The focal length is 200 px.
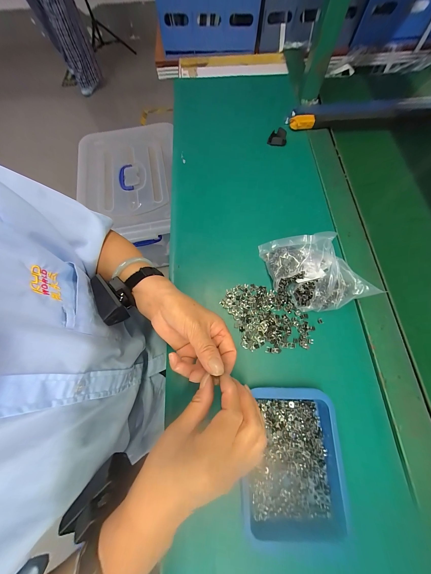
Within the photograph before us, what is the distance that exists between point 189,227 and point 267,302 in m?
0.843

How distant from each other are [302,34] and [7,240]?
0.893m

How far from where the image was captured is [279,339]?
0.297 m

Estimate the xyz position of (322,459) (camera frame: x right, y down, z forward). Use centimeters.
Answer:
(13.3, 21.5, 24.7)

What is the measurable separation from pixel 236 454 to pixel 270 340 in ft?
0.530

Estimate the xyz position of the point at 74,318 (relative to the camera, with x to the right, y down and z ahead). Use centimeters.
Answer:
(-14.7, 3.3, 20.6)

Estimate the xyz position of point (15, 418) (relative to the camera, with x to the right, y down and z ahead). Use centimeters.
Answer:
(-15.2, 10.1, 15.1)

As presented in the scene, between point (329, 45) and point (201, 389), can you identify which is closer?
point (201, 389)

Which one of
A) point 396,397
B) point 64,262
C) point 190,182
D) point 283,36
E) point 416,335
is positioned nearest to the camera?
point 64,262

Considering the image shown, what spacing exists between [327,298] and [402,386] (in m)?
0.154

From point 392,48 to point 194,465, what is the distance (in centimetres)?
107.0

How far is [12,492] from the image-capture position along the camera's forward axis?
0.153m

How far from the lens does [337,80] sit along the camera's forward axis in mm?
556

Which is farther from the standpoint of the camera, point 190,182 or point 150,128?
point 150,128

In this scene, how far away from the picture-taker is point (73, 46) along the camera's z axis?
1.456m

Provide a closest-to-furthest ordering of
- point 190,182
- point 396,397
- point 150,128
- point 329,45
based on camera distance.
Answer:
point 396,397, point 329,45, point 190,182, point 150,128

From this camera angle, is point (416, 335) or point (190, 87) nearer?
point (416, 335)

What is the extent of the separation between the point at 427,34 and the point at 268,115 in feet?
1.506

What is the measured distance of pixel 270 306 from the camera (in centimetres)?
31.5

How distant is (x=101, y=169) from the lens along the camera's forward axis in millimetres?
921

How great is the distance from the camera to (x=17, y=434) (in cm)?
15.8

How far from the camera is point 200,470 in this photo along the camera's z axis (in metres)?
0.148

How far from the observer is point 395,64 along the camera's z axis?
60.7 cm
